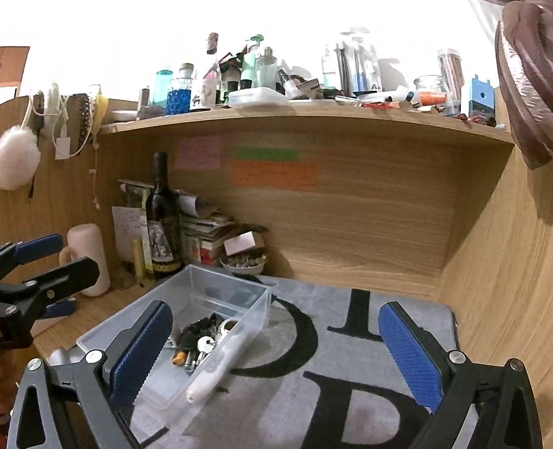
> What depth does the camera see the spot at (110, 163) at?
48.9 centimetres.
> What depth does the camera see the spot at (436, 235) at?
46.8 centimetres.
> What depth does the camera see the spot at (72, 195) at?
40.1 centimetres.
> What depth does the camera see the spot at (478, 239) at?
32.0 centimetres.
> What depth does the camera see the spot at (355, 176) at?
50.3 centimetres.
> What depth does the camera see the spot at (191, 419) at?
20.6 centimetres.
